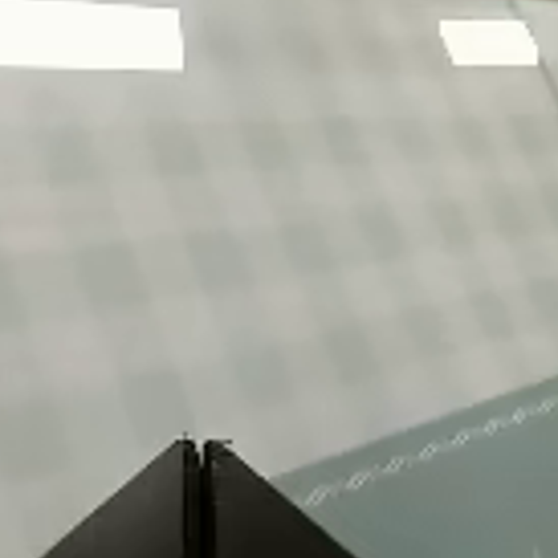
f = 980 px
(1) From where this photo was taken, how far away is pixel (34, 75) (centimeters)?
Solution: 55.3 centimeters
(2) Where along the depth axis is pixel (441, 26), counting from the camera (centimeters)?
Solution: 82.6 centimeters
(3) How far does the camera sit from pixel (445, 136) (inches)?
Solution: 30.3 inches
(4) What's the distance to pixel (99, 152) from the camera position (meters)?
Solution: 0.554 meters
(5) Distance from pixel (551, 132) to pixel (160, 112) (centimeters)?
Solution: 41.1 centimeters
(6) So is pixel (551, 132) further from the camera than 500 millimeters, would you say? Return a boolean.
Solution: true
